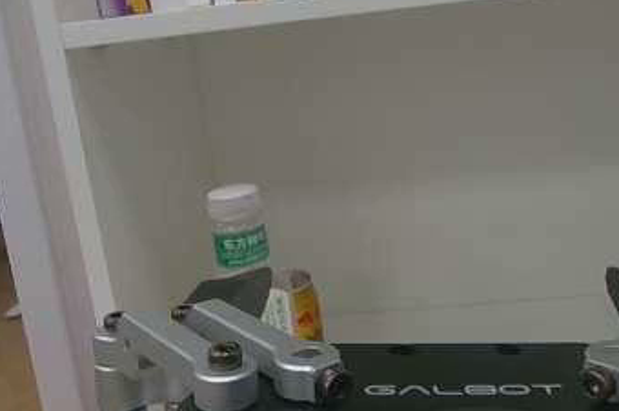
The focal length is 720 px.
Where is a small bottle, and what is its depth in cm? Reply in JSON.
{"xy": [232, 206], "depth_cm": 54.3}
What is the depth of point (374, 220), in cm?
76.9
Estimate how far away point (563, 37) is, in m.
0.715
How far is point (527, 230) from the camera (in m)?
0.754
